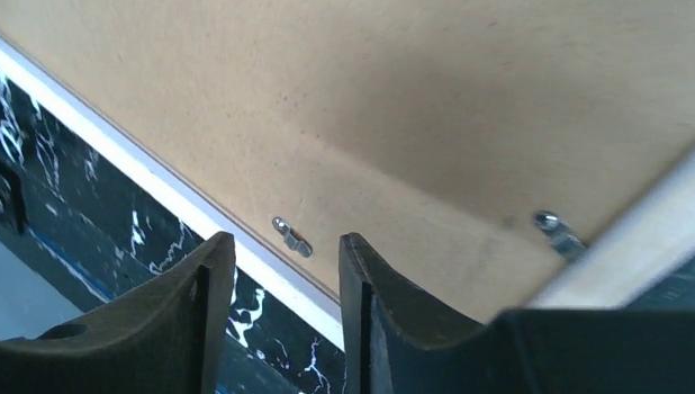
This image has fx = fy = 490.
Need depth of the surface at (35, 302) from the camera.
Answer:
18.7 inches
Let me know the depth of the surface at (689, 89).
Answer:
4.9 inches
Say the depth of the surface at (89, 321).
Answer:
3.0 inches
